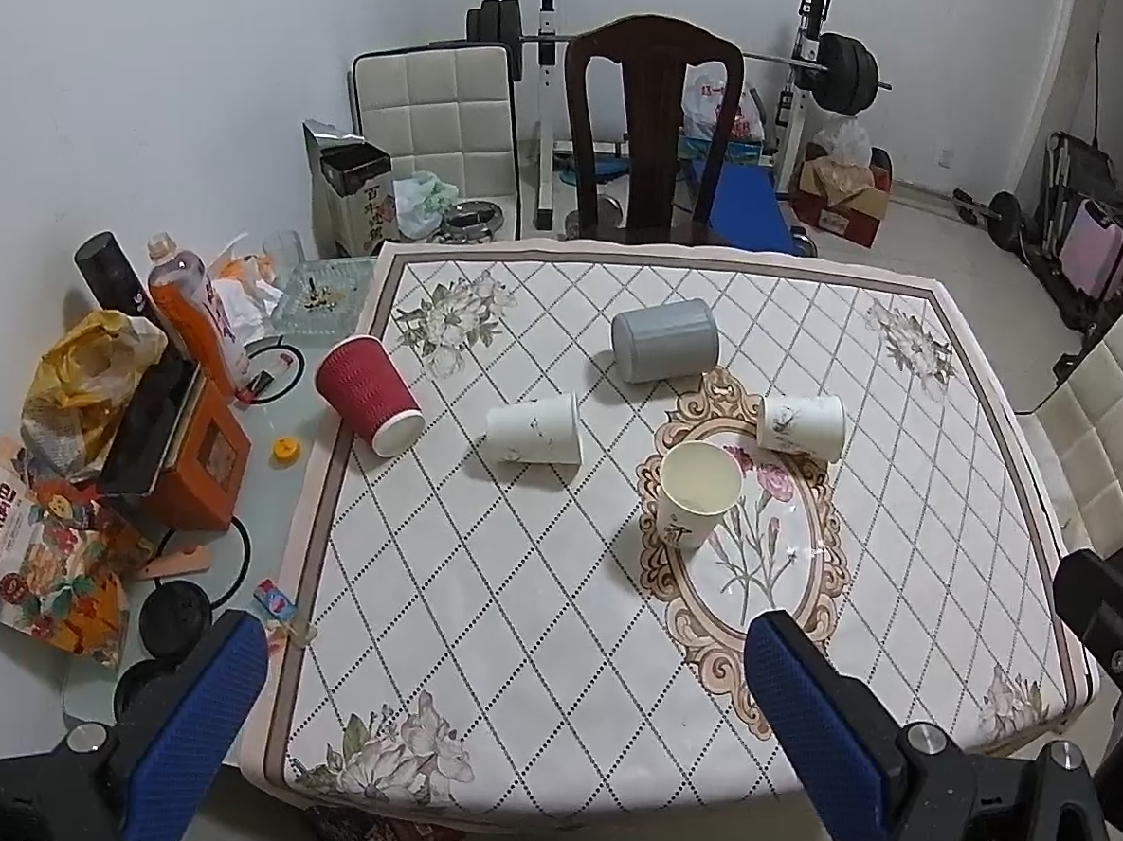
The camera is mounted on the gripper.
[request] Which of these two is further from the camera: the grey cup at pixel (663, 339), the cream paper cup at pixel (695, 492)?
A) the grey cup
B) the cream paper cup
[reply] A
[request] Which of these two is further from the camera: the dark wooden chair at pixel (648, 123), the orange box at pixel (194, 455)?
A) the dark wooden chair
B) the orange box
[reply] A
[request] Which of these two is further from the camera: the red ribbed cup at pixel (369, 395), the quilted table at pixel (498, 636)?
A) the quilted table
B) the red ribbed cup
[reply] B
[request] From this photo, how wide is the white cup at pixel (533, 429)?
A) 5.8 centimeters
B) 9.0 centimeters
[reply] A
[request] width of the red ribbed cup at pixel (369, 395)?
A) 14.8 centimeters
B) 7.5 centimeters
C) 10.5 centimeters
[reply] B
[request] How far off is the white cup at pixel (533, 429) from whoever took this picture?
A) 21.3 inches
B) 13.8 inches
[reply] A
